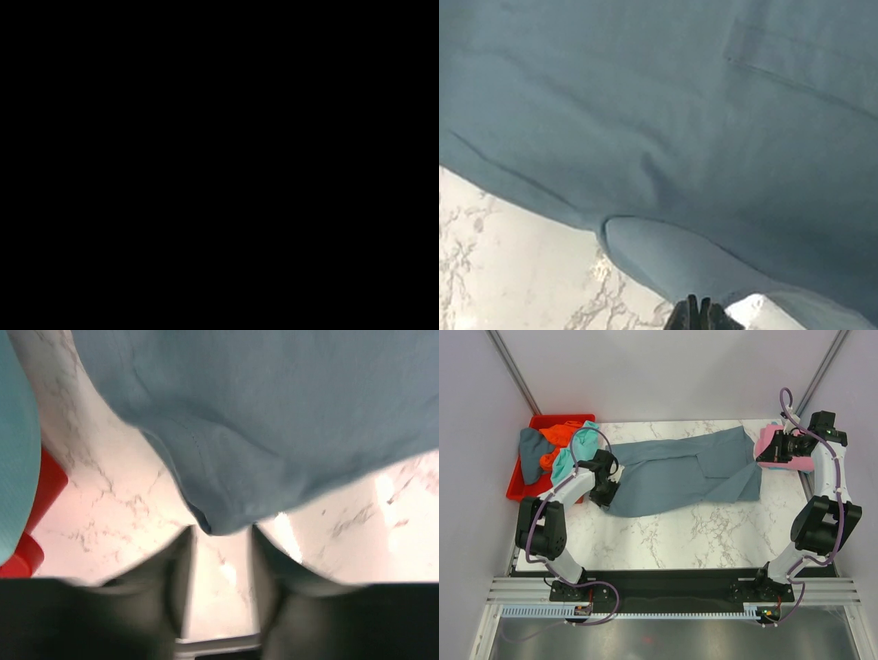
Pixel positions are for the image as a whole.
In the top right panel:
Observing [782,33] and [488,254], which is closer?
[782,33]

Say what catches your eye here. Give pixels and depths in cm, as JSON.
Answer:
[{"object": "shirt", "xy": [829, 57], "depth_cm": 34.5}]

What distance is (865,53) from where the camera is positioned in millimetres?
332

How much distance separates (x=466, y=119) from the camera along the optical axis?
0.544 meters

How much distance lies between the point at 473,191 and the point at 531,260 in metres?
0.094

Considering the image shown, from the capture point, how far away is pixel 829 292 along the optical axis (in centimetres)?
33.4

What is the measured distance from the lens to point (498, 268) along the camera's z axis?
51.5cm

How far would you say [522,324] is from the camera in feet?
1.626

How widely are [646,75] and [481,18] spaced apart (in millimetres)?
191

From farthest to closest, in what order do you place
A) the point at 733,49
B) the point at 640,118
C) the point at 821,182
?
the point at 640,118, the point at 733,49, the point at 821,182

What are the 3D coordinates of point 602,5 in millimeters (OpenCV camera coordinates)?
(-40, -117, 452)

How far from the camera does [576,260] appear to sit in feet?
1.512

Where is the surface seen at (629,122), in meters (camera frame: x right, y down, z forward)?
(-0.020, -0.030, 0.433)

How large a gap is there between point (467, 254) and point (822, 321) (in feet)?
1.126

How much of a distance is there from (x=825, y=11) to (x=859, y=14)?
0.069ft

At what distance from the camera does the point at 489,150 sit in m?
0.524

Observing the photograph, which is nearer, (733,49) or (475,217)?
(733,49)

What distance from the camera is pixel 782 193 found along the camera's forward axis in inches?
14.11
